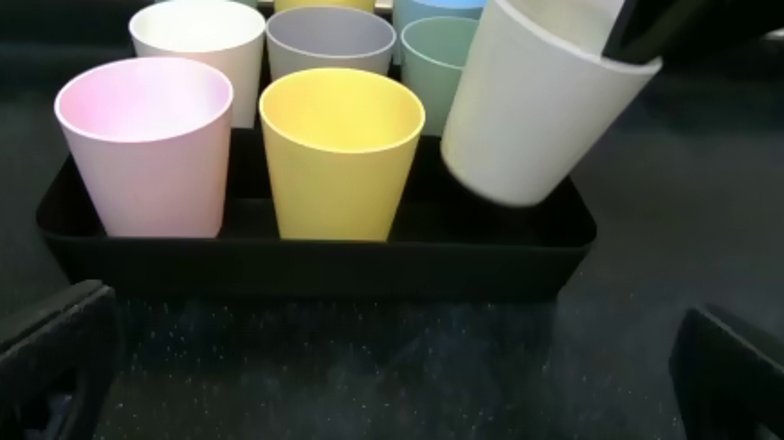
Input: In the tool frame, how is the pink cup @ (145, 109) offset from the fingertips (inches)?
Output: left by 4.8 inches, down by 1.4 inches, forward by 7.4 inches
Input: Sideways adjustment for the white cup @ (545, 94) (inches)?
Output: right by 2.3 inches
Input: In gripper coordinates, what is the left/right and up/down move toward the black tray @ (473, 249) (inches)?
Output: right by 1.5 inches, down by 3.3 inches
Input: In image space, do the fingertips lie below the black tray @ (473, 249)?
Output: yes
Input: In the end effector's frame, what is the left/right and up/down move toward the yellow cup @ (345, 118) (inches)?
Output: left by 1.0 inches, down by 1.8 inches
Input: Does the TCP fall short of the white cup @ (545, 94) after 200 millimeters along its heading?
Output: no
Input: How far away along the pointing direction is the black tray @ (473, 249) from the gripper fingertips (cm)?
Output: 14.8 centimeters
